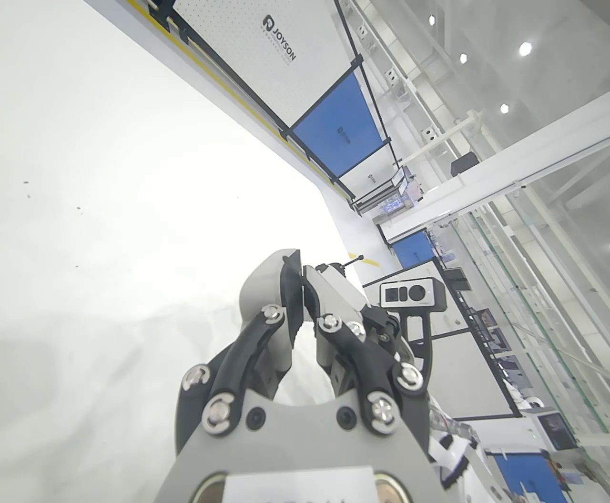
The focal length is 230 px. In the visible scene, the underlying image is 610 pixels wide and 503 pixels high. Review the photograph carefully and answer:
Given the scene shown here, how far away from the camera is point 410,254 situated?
4.507 m

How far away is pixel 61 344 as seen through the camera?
5.12 inches

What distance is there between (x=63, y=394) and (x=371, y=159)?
3716mm

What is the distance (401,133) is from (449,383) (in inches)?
225.32

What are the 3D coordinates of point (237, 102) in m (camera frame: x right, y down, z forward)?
(-0.524, -1.312, 1.719)

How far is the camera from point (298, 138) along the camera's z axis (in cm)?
246.3

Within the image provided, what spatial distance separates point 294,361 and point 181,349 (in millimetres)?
146

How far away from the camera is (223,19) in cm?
139.2

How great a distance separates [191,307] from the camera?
0.207 m

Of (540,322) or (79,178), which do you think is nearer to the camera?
(79,178)

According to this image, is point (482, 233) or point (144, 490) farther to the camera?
point (482, 233)

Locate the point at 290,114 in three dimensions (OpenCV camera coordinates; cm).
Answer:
(-12.2, -153.0, 216.6)

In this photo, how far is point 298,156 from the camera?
2493mm

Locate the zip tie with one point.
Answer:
(354, 260)

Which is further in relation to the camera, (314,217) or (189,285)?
(314,217)

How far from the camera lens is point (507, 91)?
3.585 metres

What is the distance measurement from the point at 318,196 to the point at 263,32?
5.573 ft

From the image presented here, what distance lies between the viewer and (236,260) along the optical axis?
0.927 feet
